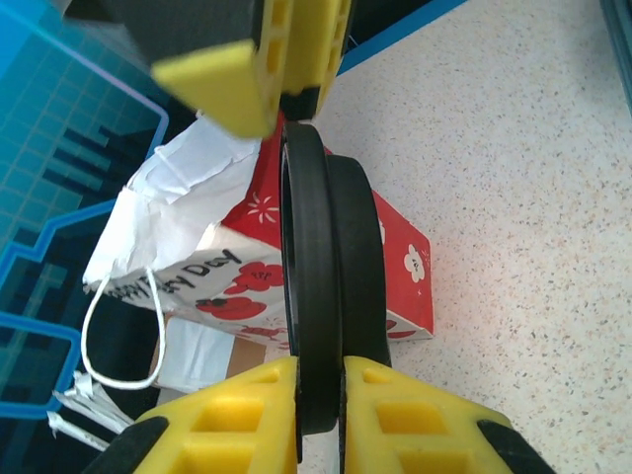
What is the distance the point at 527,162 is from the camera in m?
0.39

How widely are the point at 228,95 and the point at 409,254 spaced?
29.1 centimetres

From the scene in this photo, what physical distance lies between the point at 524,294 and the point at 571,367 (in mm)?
68

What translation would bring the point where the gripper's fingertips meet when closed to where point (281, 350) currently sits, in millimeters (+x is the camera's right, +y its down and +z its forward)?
(-47, 117, 419)

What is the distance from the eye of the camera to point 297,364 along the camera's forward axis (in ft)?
0.27

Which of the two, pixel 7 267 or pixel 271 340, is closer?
pixel 271 340

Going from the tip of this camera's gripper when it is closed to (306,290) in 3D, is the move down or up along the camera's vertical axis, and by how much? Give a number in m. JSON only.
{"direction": "up", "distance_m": 0.023}

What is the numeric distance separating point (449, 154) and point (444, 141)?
0.073 ft

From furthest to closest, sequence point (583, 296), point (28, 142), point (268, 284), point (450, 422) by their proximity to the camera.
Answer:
point (28, 142) > point (583, 296) > point (268, 284) > point (450, 422)

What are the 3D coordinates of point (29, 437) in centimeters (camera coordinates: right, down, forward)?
(-41.4, 29.1, 55.0)

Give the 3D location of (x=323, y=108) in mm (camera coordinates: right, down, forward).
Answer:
(13, -231, 692)

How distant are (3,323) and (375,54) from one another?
71.6cm

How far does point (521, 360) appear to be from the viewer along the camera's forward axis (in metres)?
0.32

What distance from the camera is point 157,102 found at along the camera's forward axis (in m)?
0.81

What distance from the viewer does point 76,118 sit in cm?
68.2

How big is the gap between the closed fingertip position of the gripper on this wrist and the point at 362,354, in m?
0.01

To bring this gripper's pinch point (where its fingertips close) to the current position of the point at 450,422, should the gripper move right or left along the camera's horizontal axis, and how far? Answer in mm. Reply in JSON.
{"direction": "right", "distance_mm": 20}

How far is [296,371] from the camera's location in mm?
81

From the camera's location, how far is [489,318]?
0.35m

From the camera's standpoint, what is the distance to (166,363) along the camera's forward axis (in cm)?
60.5

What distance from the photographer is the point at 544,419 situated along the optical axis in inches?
11.55

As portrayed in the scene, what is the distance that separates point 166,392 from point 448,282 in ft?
1.68

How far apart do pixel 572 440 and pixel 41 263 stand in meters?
0.71

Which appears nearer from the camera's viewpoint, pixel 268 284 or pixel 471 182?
pixel 268 284

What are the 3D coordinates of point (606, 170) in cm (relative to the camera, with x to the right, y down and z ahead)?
(25.5, -5.8, 33.4)

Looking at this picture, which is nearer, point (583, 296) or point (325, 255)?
point (325, 255)

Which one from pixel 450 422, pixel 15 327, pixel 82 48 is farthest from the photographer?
pixel 82 48
